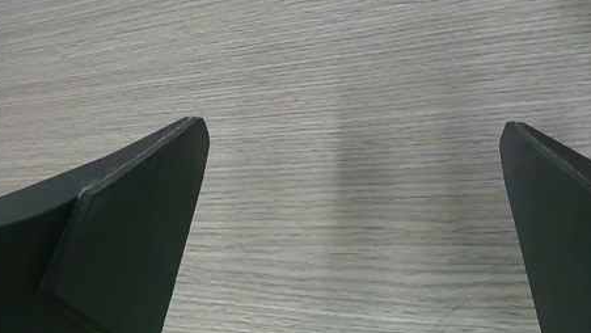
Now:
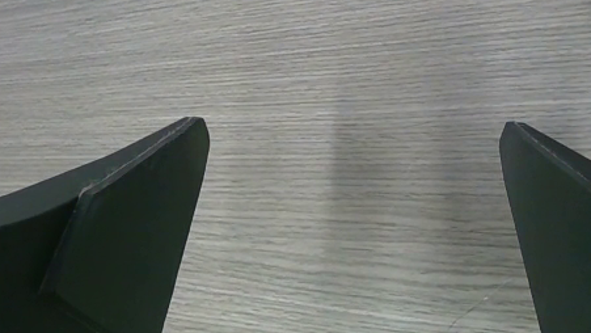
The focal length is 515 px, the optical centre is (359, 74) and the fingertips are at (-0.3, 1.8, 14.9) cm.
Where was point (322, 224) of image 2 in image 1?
[310, 231]
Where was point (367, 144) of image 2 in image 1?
[352, 151]
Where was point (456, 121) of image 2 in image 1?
[436, 125]
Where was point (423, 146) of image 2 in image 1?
[406, 151]
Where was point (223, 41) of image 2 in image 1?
[211, 57]
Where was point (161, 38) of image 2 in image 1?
[151, 57]
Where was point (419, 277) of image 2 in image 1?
[406, 278]
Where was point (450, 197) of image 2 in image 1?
[433, 199]
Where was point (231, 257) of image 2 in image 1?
[223, 267]
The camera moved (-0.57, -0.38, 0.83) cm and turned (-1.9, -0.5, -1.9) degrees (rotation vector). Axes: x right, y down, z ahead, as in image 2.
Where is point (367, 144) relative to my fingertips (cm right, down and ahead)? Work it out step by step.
In image 1: (352, 151)
Lens distortion: small
With the camera's turn undone = (352, 151) rotated by (1.9, 0.5, 1.9) degrees = (354, 133)
Shift in x = 354 − 367 = -13 px
Pixels from centre = 354 − 359 = -5 px
Depth = (focal length × move right − pixels from centre × move ahead) / shift = (515 × (-0.57) − (-5) × 0.83) / (-13) = (-293.55 − (-4.15)) / (-13) = -289.4 / (-13) = 22.3 cm
Right of the camera = (x − centre x) × depth / focal length = (367 − 359) × 22.3 / 515 = 0.3 cm
Down from the camera = (y − centre y) × depth / focal length = (144 − 74) × 22.3 / 515 = 3.0 cm
From the fingertips = (right, down, depth) − fingertips = (0.3, 3.0, 22.3) − (-0.3, 1.8, 14.9) = (0.6, 1.2, 7.4) cm
Between the fingers? no
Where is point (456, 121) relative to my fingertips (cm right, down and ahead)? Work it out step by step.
In image 1: (436, 125)
Lens distortion: small
With the camera's turn undone = (436, 125) rotated by (1.9, 0.5, 1.9) degrees = (439, 110)
Shift in x = 439 − 456 = -17 px
Pixels from centre = 439 − 359 = 80 px
Depth = (focal length × move right − pixels from centre × move ahead) / shift = (515 × (-0.57) − 80 × 0.83) / (-17) = (-293.55 − 66.4) / (-17) = -359.95 / (-17) = 21.2 cm
Right of the camera = (x − centre x) × depth / focal length = (456 − 359) × 21.2 / 515 = 4.0 cm
Down from the camera = (y − centre y) × depth / focal length = (121 − 74) × 21.2 / 515 = 1.9 cm
From the fingertips = (right, down, depth) − fingertips = (4.0, 1.9, 21.2) − (-0.3, 1.8, 14.9) = (4.3, 0.1, 6.3) cm
Between the fingers? no
